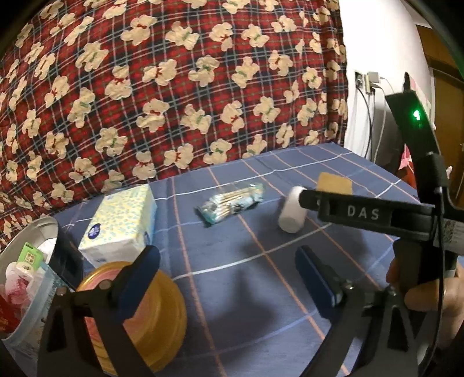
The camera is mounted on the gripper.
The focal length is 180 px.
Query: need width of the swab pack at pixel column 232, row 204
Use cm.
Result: 4
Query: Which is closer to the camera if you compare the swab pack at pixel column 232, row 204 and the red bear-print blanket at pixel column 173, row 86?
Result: swab pack
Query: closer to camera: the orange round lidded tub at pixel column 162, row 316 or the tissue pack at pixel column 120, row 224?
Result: orange round lidded tub
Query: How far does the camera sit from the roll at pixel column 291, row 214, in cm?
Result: 21
